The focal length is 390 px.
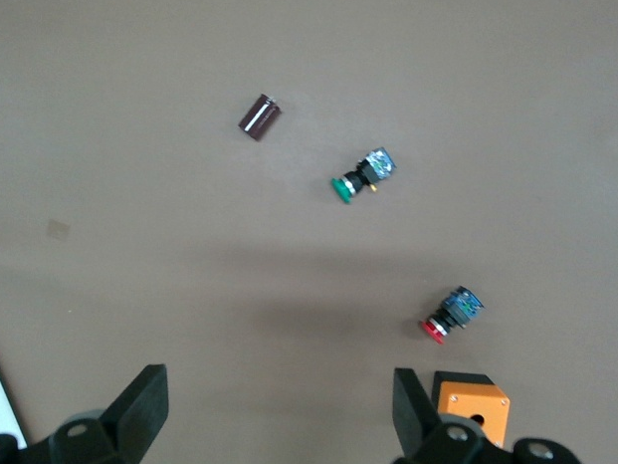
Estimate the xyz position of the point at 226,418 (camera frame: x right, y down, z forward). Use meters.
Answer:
(-0.121, 0.274, 0.560)

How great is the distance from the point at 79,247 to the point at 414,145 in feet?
1.573

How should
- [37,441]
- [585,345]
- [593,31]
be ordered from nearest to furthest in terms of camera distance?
[593,31] → [585,345] → [37,441]

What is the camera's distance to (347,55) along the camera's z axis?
495 mm

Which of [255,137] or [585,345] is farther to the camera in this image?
[585,345]

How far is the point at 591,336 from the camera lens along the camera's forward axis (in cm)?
53.3

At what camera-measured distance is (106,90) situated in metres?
0.507

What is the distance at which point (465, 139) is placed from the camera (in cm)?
50.5

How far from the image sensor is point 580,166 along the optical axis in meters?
0.506

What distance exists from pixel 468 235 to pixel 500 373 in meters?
0.207

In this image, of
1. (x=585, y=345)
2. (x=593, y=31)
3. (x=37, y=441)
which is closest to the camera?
(x=593, y=31)

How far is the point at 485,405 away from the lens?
19.01 inches

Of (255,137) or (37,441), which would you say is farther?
(37,441)

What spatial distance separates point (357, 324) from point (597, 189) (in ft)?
1.207

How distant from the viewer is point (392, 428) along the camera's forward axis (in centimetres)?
55.6

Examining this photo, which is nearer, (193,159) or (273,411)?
(193,159)

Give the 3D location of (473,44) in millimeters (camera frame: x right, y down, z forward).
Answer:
(210, -240, 490)

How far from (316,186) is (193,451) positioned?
1.418 ft

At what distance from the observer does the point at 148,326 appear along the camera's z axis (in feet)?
1.787

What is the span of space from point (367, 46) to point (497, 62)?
16.8 cm

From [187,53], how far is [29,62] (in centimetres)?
21.1

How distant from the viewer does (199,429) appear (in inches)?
22.16

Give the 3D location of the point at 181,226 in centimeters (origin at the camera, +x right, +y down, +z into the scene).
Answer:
(-17.4, -0.7, 52.6)
